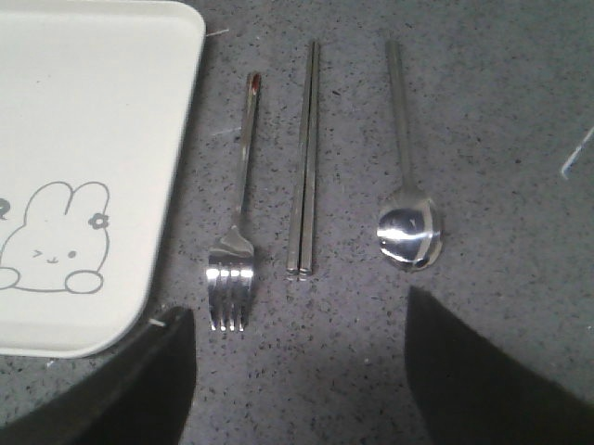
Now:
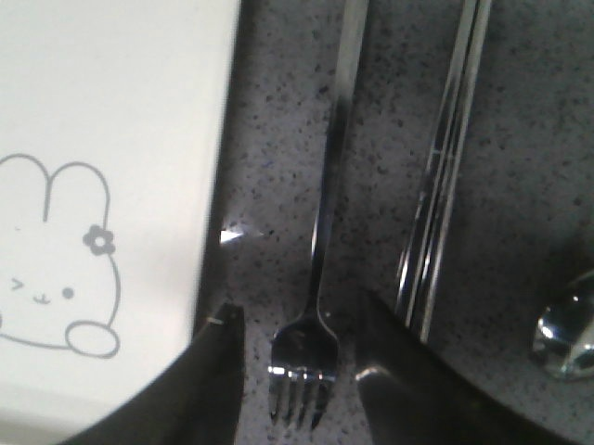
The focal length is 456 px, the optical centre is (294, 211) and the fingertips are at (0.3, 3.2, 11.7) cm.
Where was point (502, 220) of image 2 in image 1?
[347, 186]
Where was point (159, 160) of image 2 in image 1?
[141, 175]
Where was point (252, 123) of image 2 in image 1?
[198, 156]
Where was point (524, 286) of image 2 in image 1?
[369, 219]
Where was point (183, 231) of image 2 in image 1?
[153, 209]
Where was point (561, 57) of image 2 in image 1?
[358, 114]
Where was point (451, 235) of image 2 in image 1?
[319, 196]
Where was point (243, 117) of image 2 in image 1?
[193, 153]
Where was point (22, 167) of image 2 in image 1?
[57, 187]
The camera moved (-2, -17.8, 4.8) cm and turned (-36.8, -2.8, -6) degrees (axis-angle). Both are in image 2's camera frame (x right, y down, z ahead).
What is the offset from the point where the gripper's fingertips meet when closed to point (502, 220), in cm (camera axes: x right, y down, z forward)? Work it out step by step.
Same point in image 1: (347, 186)
Lens distortion: small
Without the rotation = (347, 186) rotated by (36.8, 2.8, 6) degrees = (412, -162)
Parallax in y = -162 - 220 = -382 px
Pixels from centre = -162 - 211 = -373 px
Depth = (focal length · move down - pixels from centre · move ahead) / parallax = (456 · (-17.8) - (-373) · 4.8) / (-382) = (-8116.8 - (-1790.4)) / (-382) = -6326.4 / (-382) = 16.6 cm
Right of the camera = (x - centre x) · depth / focal length = (502 - 294) · 16.6 / 456 = 7.6 cm
Down from the camera = (y - centre y) · depth / focal length = (220 - 211) · 16.6 / 456 = 0.3 cm
Offset = (right, down, depth) - fingertips = (7.6, 0.3, 16.6) - (0.3, 3.2, 11.7) = (7.3, -2.9, 4.9) cm
Would closing now pinch that exact spot? no
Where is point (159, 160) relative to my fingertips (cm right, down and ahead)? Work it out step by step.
Same point in image 1: (141, 175)
Lens distortion: small
Without the rotation = (141, 175) rotated by (36.8, 2.8, 6) degrees = (144, -208)
Parallax in y = -208 - 160 = -368 px
Pixels from centre = -208 - 211 = -419 px
Depth = (focal length · move down - pixels from centre · move ahead) / parallax = (456 · (-17.8) - (-419) · 4.8) / (-368) = (-8116.8 - (-2011.2)) / (-368) = -6105.6 / (-368) = 16.6 cm
Right of the camera = (x - centre x) · depth / focal length = (159 - 294) · 16.6 / 456 = -4.9 cm
Down from the camera = (y - centre y) · depth / focal length = (160 - 211) · 16.6 / 456 = -1.9 cm
Offset = (right, down, depth) - fingertips = (-4.9, -1.9, 16.6) - (0.3, 3.2, 11.7) = (-5.2, -5.1, 4.9) cm
Would closing now pinch that exact spot? no
